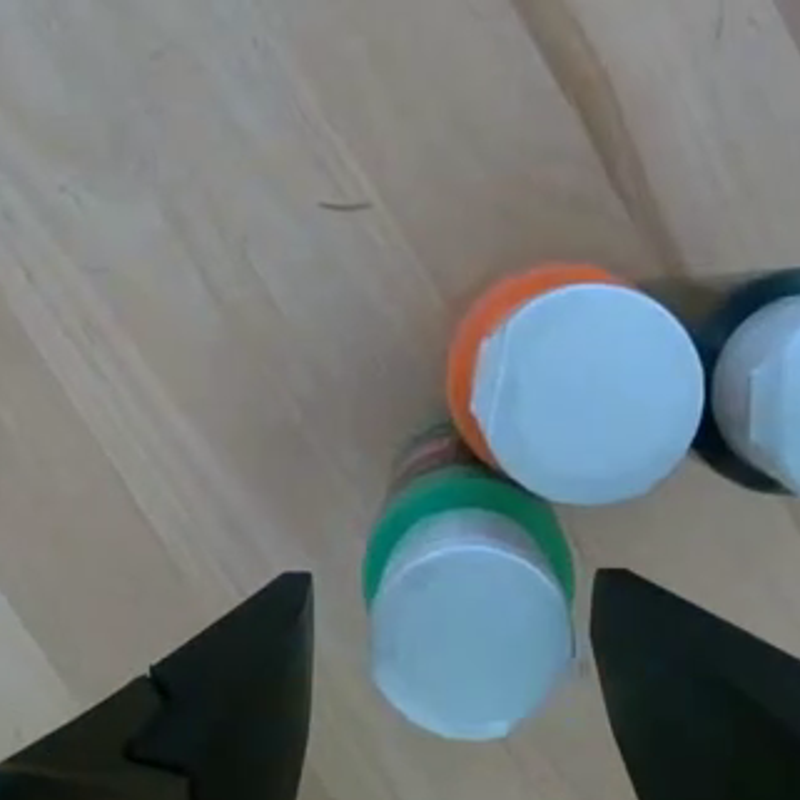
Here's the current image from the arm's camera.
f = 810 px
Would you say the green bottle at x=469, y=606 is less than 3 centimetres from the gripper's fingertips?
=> Yes.
